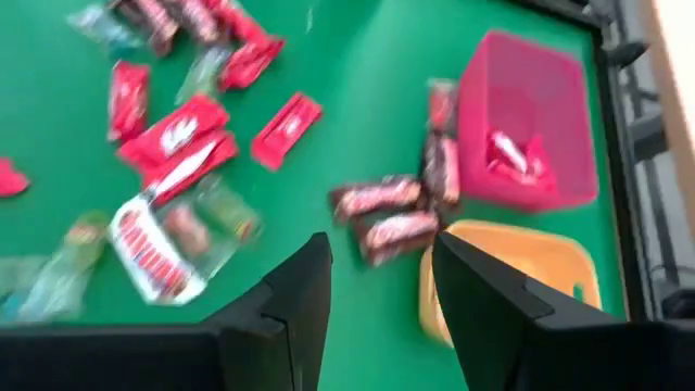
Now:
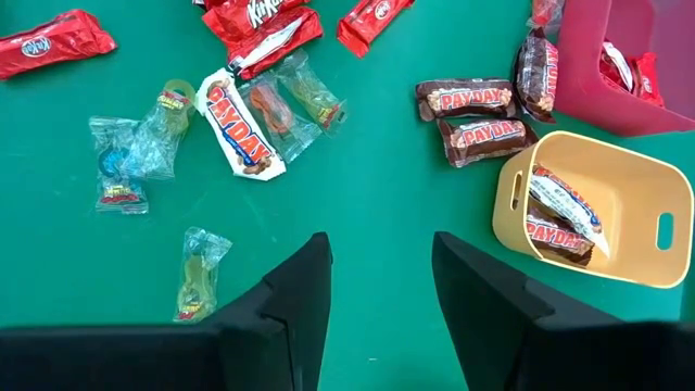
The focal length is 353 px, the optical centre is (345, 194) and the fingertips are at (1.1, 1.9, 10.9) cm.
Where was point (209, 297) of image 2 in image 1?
out of view
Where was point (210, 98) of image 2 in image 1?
[121, 228]
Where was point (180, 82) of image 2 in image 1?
[94, 213]
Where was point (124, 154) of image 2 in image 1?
[26, 296]
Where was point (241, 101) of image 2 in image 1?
[155, 227]
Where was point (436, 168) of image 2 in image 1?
[358, 269]
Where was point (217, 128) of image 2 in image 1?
[129, 257]
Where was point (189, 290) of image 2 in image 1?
out of view
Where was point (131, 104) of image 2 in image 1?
[40, 241]
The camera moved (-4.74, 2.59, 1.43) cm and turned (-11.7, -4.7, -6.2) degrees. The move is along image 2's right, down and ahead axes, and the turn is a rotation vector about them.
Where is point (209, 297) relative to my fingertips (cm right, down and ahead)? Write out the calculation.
Same point in image 1: out of view, so can't triangulate
Estimated depth ~ 26.8 cm
Right of the camera = (x - centre x) * depth / focal length = (209 - 345) * 26.8 / 353 = -10.3 cm
Down from the camera = (y - centre y) * depth / focal length = (297 - 194) * 26.8 / 353 = 7.8 cm
Offset = (right, down, depth) - fingertips = (-10.3, 7.8, 26.8) - (1.1, 1.9, 10.9) = (-11.4, 5.9, 15.9) cm
Is that point where the fingertips would close? no
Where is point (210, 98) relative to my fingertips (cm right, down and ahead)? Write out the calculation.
Same point in image 1: (121, 228)
Lens distortion: small
Corrected for the turn = (121, 228) rotated by (11.7, 4.7, 6.2) degrees = (160, 134)
Disparity in x = 160 - 210 = -50 px
Pixels from centre = 160 - 345 = -185 px
Depth = (focal length * move right - pixels from centre * move ahead) / disparity = (353 * (-4.74) - (-185) * 1.43) / (-50) = (-1673.22 - (-264.55)) / (-50) = -1408.67 / (-50) = 28.2 cm
Right of the camera = (x - centre x) * depth / focal length = (210 - 345) * 28.2 / 353 = -10.8 cm
Down from the camera = (y - centre y) * depth / focal length = (98 - 194) * 28.2 / 353 = -7.7 cm
Offset = (right, down, depth) - fingertips = (-10.8, -7.7, 28.2) - (1.1, 1.9, 10.9) = (-11.9, -9.6, 17.3) cm
Is that point where the fingertips would close? no
